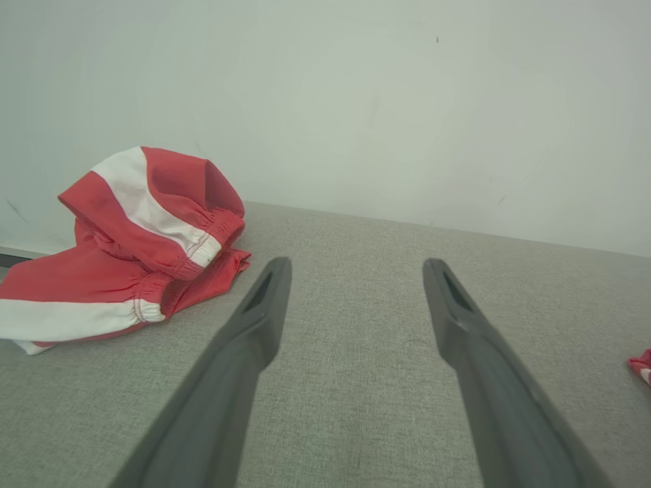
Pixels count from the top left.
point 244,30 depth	546 millimetres
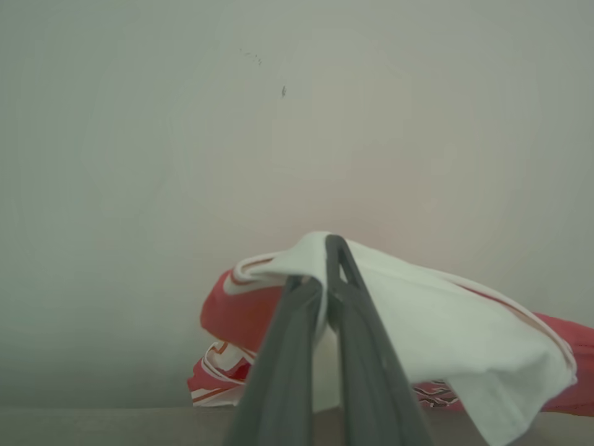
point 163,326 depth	350 millimetres
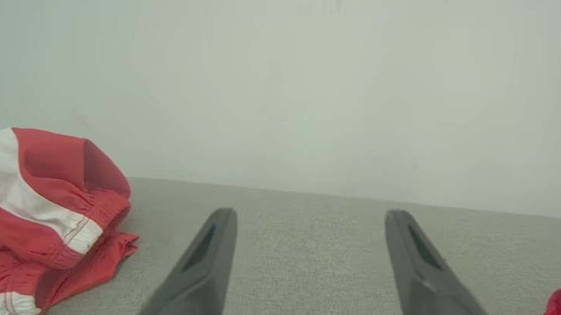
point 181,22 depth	610 millimetres
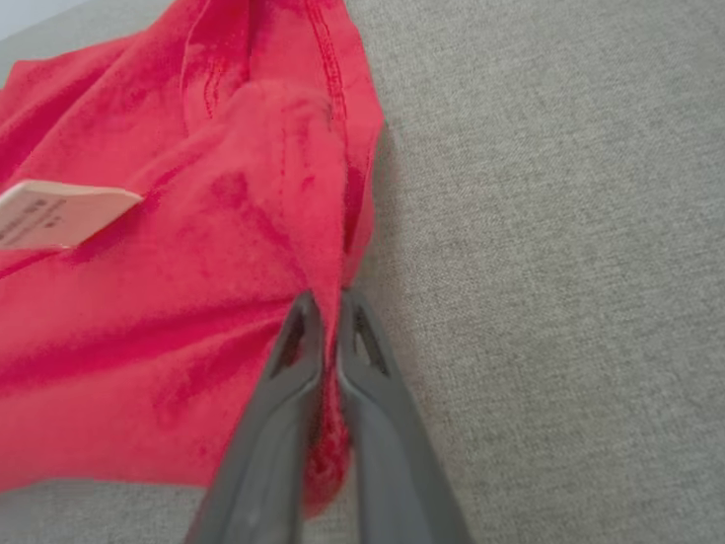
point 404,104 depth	176 millimetres
